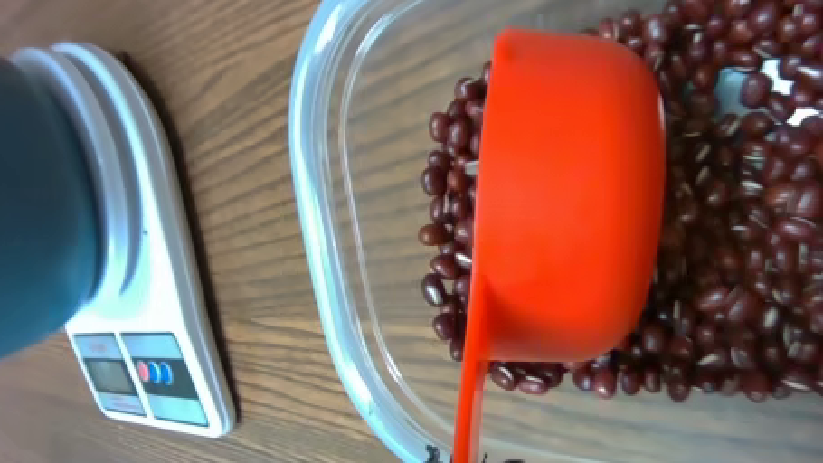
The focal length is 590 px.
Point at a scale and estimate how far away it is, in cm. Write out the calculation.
Pixel: (140, 330)
Endpoints: (70, 43), (164, 428)
Apparent size = sqrt((164 - 70)^2 + (428 - 43)^2) = 396 px
Physical size: about 21.5 cm
Depth = focal length * physical size / apparent size = 590 * 21.5 / 396 = 32.0 cm
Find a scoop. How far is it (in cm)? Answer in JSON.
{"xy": [568, 188], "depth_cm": 9.5}
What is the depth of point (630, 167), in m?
0.097
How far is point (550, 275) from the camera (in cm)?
9.7
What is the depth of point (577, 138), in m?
0.096
